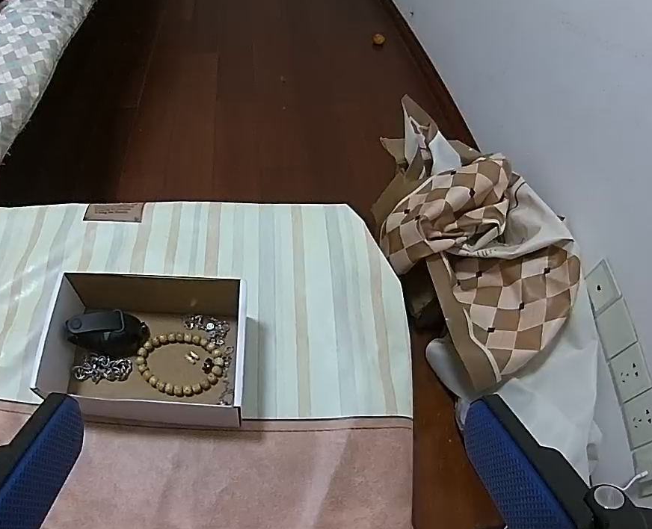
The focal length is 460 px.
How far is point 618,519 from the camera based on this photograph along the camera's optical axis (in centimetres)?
6.0

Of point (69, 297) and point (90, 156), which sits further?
point (90, 156)

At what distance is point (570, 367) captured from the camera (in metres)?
0.756

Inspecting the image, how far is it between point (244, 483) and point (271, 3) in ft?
6.348

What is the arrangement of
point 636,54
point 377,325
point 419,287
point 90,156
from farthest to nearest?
point 90,156, point 419,287, point 636,54, point 377,325

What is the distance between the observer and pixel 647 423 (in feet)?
2.015

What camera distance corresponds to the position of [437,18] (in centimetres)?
138.7

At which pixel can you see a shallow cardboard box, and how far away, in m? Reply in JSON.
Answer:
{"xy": [51, 326], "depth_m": 0.352}

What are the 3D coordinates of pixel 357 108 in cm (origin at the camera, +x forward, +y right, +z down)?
(138.8, 10.6, -48.6)

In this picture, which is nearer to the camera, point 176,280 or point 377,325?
point 176,280

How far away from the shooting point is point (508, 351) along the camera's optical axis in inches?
28.64

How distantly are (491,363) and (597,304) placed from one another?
268 millimetres

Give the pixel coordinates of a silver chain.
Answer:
(102, 368)

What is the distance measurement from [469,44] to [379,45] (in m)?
0.525

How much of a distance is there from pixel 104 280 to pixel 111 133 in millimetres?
993

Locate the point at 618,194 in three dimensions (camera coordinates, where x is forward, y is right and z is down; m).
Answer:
(0.711, 0.537, -0.125)

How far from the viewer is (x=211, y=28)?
1.590 m

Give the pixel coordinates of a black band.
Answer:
(103, 326)

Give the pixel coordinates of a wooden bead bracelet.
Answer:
(176, 362)

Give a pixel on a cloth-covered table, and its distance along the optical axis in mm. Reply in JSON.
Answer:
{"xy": [320, 282], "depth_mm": 489}

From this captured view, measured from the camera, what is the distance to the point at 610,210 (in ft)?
2.418

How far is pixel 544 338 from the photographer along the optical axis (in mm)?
727
